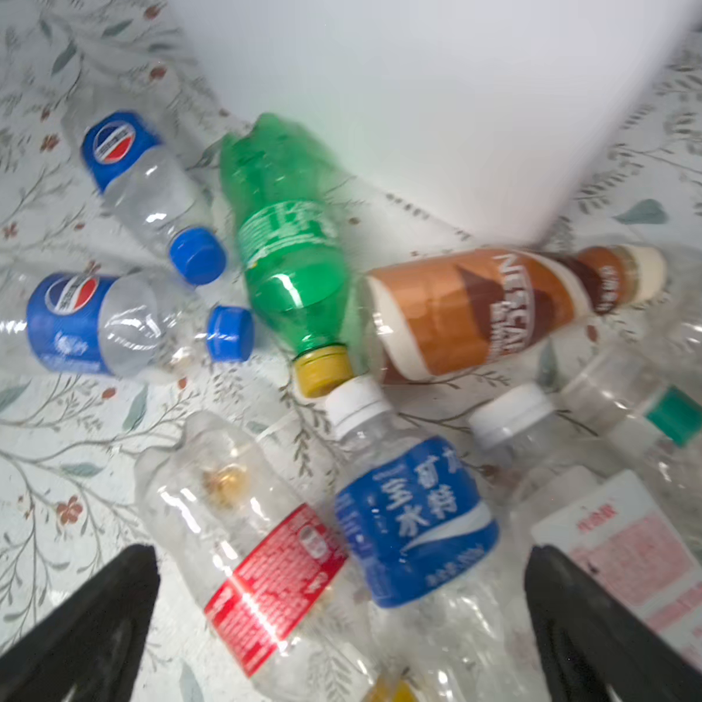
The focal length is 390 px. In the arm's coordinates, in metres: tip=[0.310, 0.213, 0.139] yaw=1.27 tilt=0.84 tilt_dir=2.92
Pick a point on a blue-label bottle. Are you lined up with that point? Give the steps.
Blue-label bottle: pixel (413, 522)
Spot straight below the gripper: (355, 539)
Error right in the picture: about 0.024 m
Error up in the picture: about 0.006 m
Picture right, in the arm's axes = (cos(yaw), sin(yaw)) = (cos(1.27), sin(1.27)) = (0.296, 0.955)
Picture up, in the arm's axes = (-sin(yaw), cos(yaw)) = (-0.955, 0.296)
Move = error right * picture right + error up * picture up = 0.024 * (0.296, 0.955) + 0.006 * (-0.955, 0.296) = (0.001, 0.025) m
Goal = tip + move = (0.310, 0.213) + (0.001, 0.025) = (0.311, 0.238) m
Distance to move = sqrt(0.001^2 + 0.025^2) = 0.025 m
Lined up (within 0.02 m)? 0.025 >= 0.02, so no
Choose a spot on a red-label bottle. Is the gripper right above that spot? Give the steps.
Red-label bottle: pixel (270, 577)
Spot straight below the gripper: (355, 539)
Error right in the picture: about -0.034 m
Error up in the picture: about -0.013 m
Picture right, in the arm's axes = (cos(yaw), sin(yaw)) = (cos(1.27), sin(1.27)) = (0.296, 0.955)
Picture up, in the arm's axes = (-sin(yaw), cos(yaw)) = (-0.955, 0.296)
Move = error right * picture right + error up * picture up = -0.034 * (0.296, 0.955) + (-0.013) * (-0.955, 0.296) = (0.002, -0.036) m
Goal = tip + move = (0.310, 0.213) + (0.002, -0.036) = (0.312, 0.177) m
Distance to move = sqrt(0.002^2 + (-0.036)^2) = 0.036 m
Lined up (within 0.02 m)? 0.036 >= 0.02, so no
